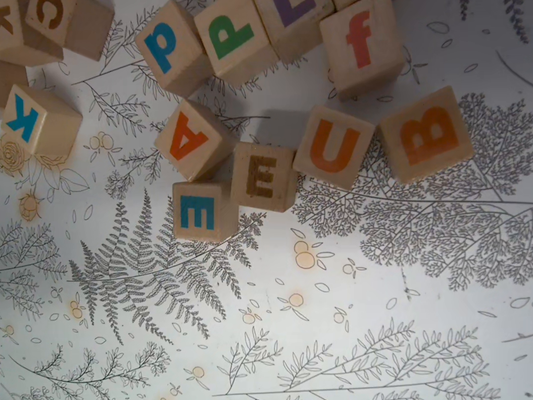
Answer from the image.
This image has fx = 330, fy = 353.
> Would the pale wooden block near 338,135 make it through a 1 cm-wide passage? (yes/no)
no
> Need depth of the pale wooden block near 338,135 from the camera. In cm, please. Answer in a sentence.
The pale wooden block near 338,135 sits 15.4 cm from the camera.
